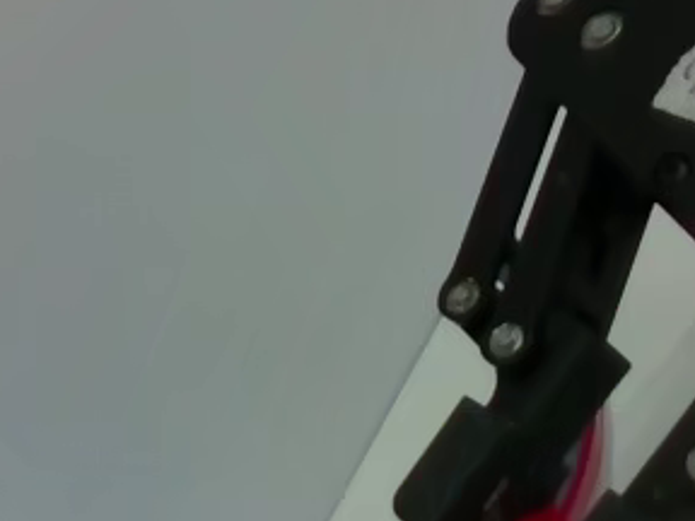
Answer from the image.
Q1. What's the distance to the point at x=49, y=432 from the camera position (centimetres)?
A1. 40.1 centimetres

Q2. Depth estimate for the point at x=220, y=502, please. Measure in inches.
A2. 17.7 inches

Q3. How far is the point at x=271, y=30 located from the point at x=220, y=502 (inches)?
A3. 6.2 inches

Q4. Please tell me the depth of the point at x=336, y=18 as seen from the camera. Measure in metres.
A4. 0.519 metres

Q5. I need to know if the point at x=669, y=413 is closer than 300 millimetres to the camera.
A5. No

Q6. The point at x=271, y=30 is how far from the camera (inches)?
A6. 19.3 inches

